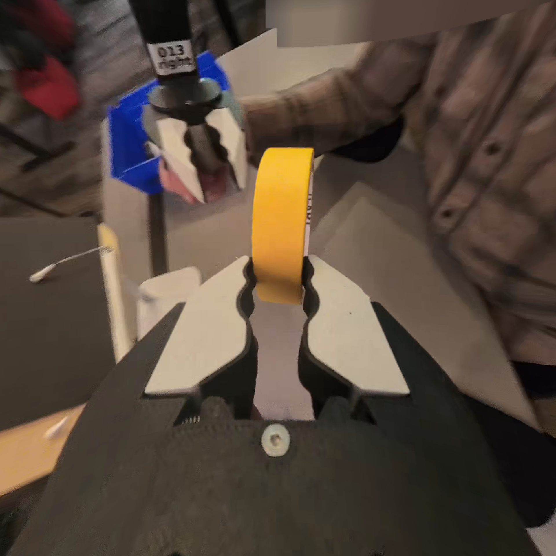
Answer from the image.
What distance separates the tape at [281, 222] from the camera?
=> The camera is 10.9 cm from the tape at [281, 222].
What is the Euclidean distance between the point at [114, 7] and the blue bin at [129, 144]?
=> They're about 301.9 cm apart.
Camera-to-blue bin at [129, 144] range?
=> Roughly 59.0 cm from the viewpoint.
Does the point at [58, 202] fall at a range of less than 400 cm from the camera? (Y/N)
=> Y
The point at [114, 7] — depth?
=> Somewhere near 222.6 cm.
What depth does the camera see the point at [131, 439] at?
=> I'd estimate 5.2 cm.
